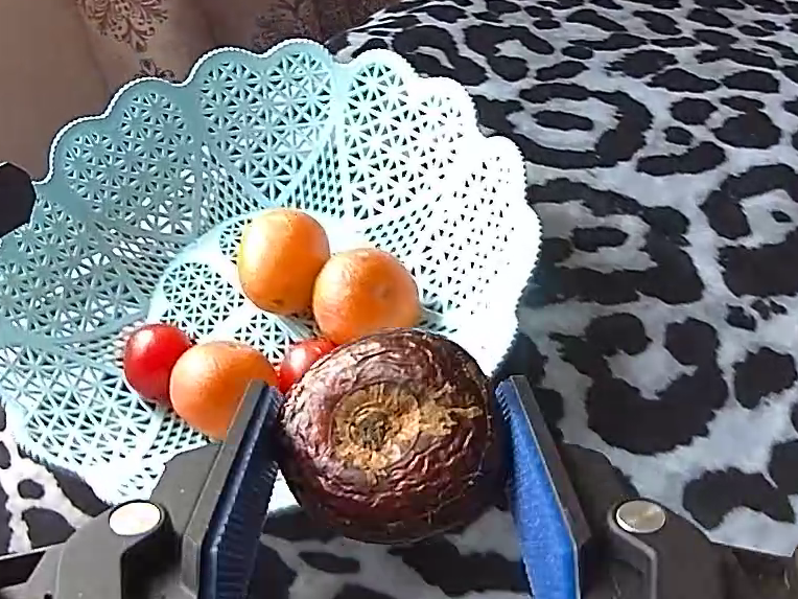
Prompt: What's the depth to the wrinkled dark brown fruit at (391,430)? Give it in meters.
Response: roughly 0.105m

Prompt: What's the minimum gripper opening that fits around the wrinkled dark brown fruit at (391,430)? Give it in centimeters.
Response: roughly 3.8cm

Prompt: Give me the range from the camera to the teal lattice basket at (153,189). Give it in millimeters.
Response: roughly 292mm

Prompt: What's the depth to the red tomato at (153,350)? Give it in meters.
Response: roughly 0.227m

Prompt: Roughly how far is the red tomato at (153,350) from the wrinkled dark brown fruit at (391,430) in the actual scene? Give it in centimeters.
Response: roughly 15.1cm

